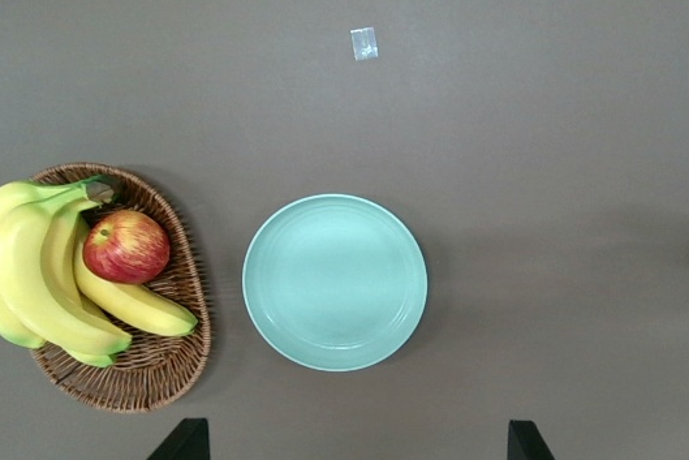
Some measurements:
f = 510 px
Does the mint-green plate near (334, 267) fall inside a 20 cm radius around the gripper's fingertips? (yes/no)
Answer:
No.
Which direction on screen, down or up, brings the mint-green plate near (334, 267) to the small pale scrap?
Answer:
up
